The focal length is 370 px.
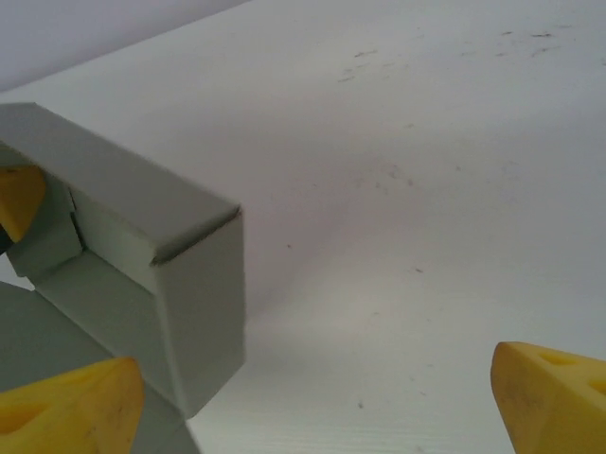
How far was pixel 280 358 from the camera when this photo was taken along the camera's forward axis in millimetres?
263

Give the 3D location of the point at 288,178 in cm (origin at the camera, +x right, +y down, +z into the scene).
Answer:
(-1.4, -4.2, 32.1)

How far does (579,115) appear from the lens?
251 mm

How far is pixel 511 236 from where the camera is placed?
239 mm

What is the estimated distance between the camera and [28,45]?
1.618ft

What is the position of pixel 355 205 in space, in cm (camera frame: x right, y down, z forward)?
(3.9, -1.6, 28.8)

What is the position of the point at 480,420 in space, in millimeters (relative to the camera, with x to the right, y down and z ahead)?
(100, 110, 208)

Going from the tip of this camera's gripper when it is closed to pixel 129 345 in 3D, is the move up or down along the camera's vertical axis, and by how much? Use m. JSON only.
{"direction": "down", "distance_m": 0.023}

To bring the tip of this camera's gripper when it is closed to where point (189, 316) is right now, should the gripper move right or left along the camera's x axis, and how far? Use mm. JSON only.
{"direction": "left", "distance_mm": 42}

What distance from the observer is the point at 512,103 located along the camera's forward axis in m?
0.272

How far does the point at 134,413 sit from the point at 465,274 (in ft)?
0.688

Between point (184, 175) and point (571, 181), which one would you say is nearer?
point (571, 181)

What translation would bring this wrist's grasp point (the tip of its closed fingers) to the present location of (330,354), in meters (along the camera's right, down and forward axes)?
(0.017, 0.052, 0.159)

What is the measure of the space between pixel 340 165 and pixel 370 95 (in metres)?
0.073

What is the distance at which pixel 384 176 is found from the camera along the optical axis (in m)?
0.288

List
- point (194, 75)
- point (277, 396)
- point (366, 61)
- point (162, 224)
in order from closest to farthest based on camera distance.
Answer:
point (162, 224) → point (277, 396) → point (366, 61) → point (194, 75)

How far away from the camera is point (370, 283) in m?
0.261

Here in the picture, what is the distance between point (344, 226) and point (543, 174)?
0.460 feet

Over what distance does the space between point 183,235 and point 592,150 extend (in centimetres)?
26.4

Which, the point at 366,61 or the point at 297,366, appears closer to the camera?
the point at 297,366

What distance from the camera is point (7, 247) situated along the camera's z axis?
178mm

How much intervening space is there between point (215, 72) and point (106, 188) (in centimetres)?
32.6

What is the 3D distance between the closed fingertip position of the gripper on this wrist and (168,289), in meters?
0.053

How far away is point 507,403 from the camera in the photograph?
8.7cm

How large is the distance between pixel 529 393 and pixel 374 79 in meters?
0.300

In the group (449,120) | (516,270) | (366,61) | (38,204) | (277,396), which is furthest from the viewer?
(366,61)

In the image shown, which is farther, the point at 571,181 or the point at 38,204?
the point at 571,181
